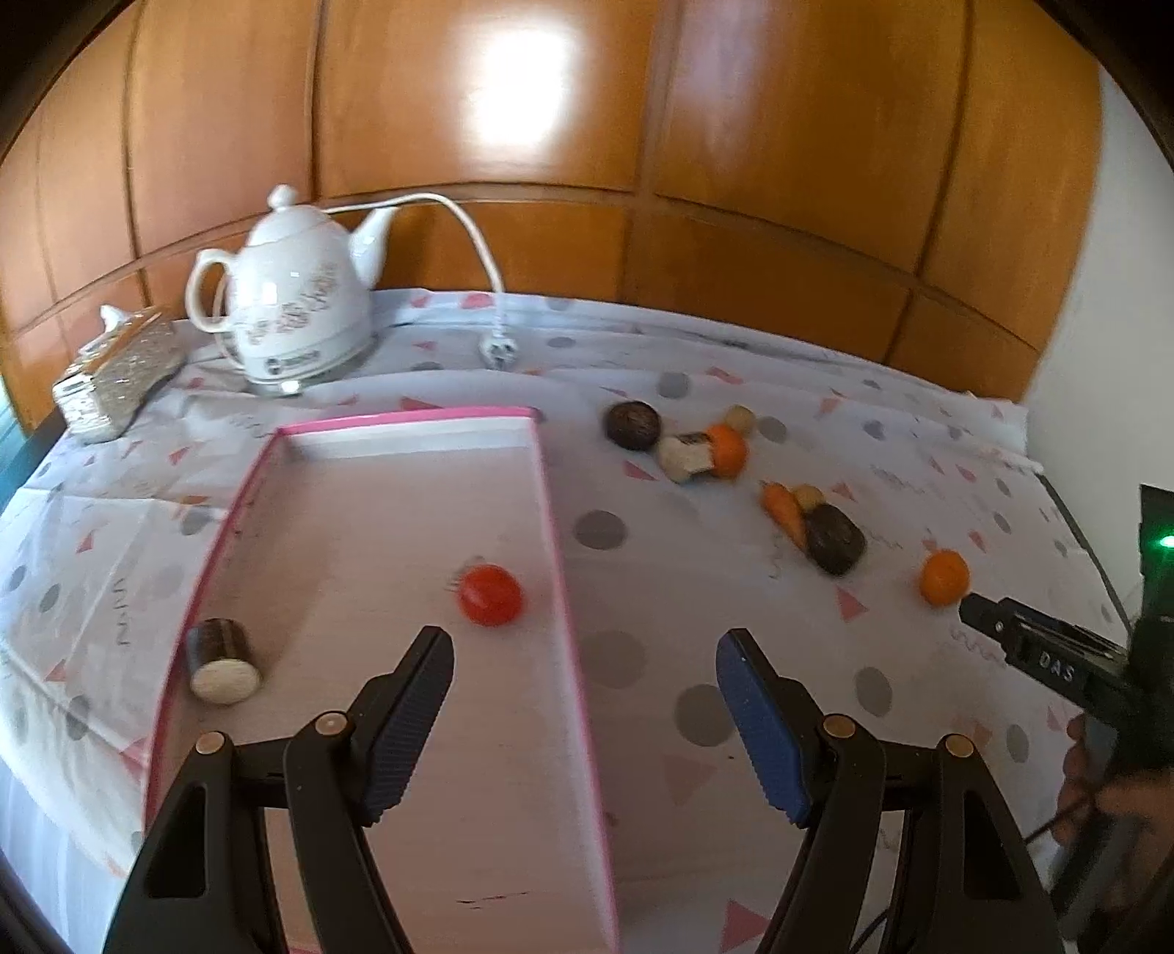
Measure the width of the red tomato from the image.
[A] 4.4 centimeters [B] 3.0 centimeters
B
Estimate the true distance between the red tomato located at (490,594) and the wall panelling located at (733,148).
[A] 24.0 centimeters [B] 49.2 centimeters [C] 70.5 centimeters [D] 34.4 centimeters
B
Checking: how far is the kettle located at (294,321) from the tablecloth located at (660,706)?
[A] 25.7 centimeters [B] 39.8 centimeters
B
